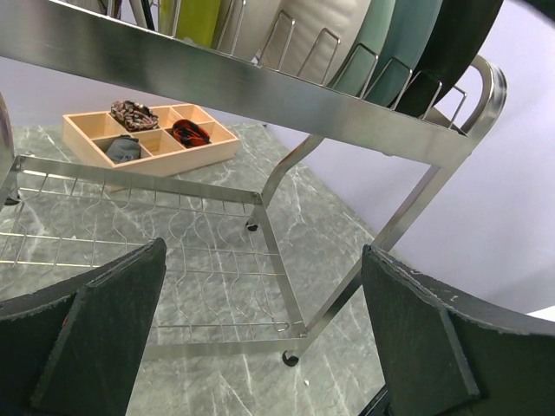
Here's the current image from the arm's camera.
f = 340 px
What's the range from the camera to the wooden compartment box at (x=152, y=139)? Answer in cm. Leave out the unit. -> 67.4
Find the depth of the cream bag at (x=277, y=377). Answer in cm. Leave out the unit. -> No cream bag in view
